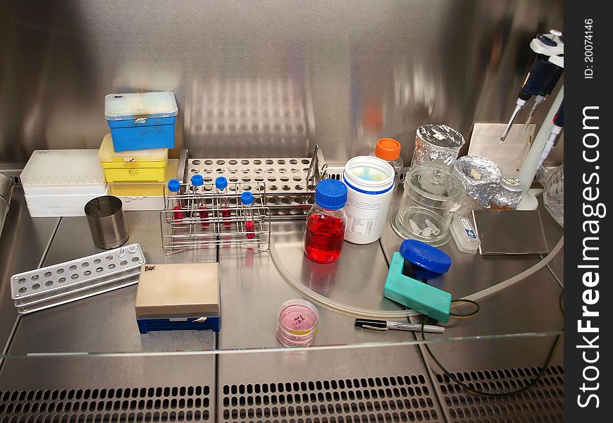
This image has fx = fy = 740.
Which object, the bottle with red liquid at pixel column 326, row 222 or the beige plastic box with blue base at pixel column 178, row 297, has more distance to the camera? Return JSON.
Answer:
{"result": "bottle with red liquid"}
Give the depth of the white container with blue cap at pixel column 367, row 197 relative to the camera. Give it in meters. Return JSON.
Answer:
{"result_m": 1.21}
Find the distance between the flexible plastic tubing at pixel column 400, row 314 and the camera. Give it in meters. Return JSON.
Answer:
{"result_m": 1.14}
